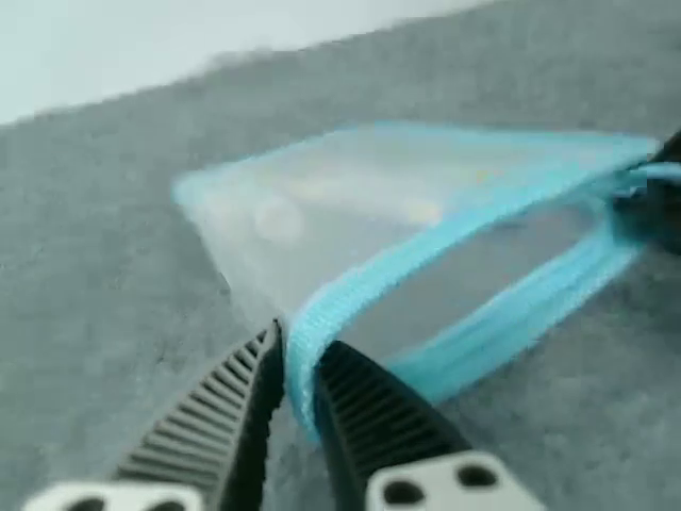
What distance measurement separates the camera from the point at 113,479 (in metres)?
0.076

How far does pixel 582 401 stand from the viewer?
0.626 ft

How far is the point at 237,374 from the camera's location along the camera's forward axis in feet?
0.345

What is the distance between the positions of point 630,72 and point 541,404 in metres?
0.289

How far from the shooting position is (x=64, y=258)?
284 mm

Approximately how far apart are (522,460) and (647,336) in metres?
0.082

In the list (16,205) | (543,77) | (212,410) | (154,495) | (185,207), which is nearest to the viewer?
(154,495)

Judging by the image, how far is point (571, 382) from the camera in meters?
0.196

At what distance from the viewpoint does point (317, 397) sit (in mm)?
107

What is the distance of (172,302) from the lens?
250mm

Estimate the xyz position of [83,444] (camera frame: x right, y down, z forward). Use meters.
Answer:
(-0.107, 0.079, 0.202)

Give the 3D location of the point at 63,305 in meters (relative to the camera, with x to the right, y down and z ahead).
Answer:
(-0.148, 0.026, 0.258)

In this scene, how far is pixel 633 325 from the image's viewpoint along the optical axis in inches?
8.35

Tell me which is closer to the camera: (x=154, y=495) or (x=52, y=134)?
(x=154, y=495)

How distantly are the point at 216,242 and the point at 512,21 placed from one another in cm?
35.5

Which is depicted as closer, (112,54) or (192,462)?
(192,462)

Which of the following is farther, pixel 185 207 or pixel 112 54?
pixel 112 54

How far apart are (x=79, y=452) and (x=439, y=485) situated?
0.184 m

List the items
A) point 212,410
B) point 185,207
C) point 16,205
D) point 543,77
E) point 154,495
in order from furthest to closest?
point 543,77
point 16,205
point 185,207
point 212,410
point 154,495

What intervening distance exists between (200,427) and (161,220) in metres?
0.230

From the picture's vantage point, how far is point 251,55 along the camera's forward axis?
1.365 feet

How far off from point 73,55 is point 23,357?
25.5cm

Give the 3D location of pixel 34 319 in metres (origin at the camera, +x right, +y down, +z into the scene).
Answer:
(-0.160, 0.033, 0.253)
